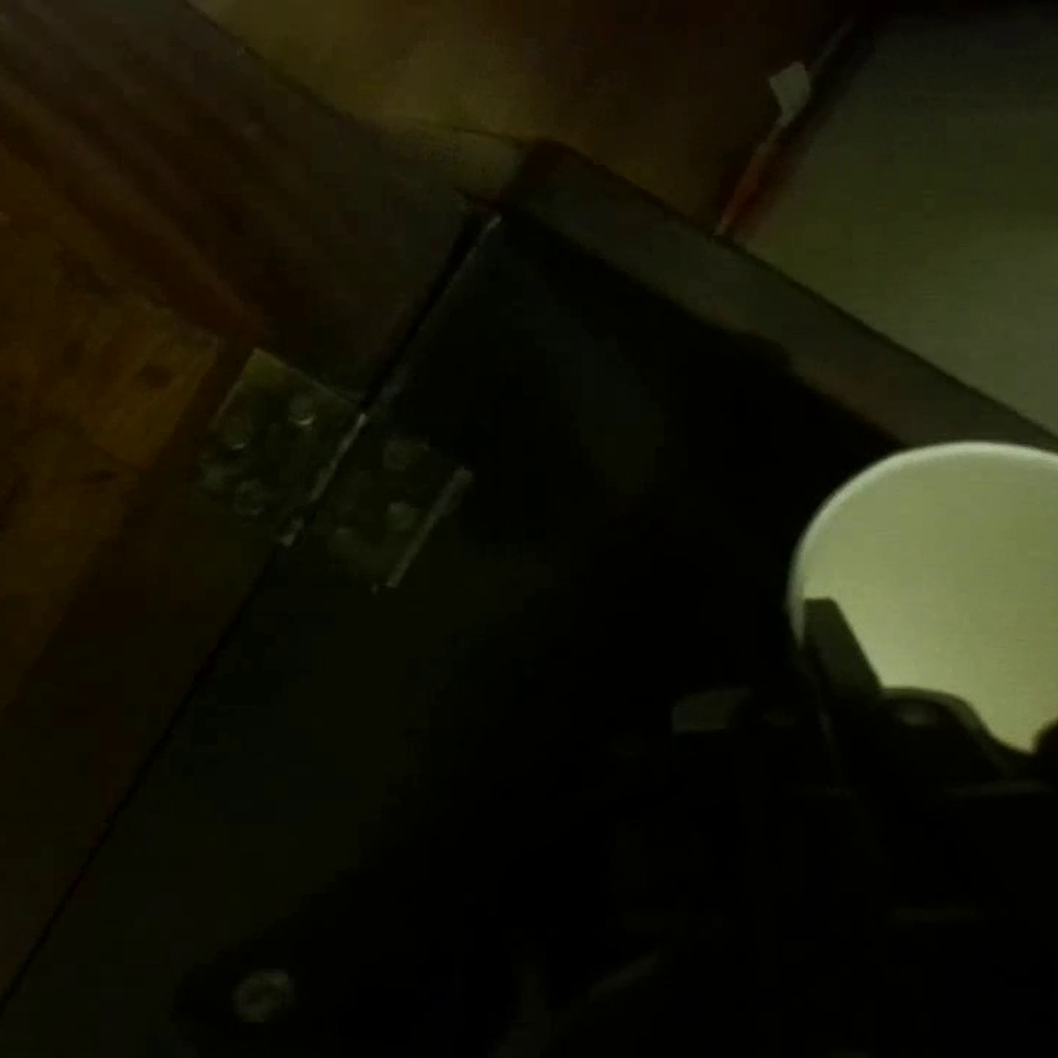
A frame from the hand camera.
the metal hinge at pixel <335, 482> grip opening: 4 centimeters
